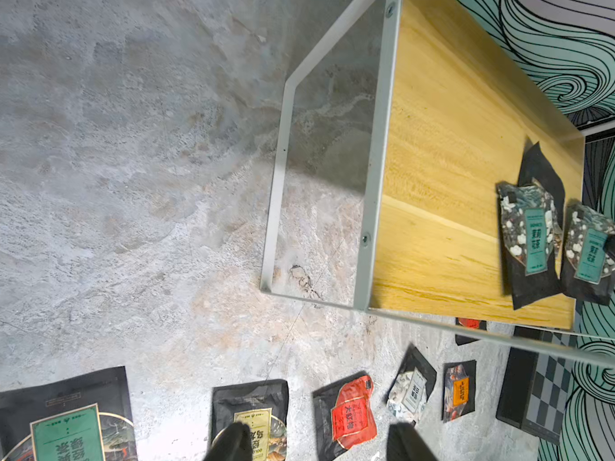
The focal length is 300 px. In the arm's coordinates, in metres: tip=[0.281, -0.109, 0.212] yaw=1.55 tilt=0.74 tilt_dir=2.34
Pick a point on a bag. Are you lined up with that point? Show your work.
Bag: at (71, 418)
Going straight down, the gripper lands at: (193, 334)
Error right in the image ≈ -0.083 m
Error up in the image ≈ -0.049 m
Image right, in the arm's axes = (cos(yaw), sin(yaw)) = (cos(1.55), sin(1.55)) = (0.021, 1.000)
Image up, in the arm's axes = (-sin(yaw), cos(yaw)) = (-1.000, 0.021)
Move = error right * image right + error up * image up = -0.083 * (0.021, 1.000) + (-0.049) * (-1.000, 0.021) = (0.047, -0.084) m
Target = tip + move = (0.281, -0.109) + (0.047, -0.084) = (0.328, -0.193) m
Length of the move = sqrt(0.047^2 + (-0.084)^2) = 0.096 m
Lined up (within 0.02 m)? 0.096 >= 0.02, so no
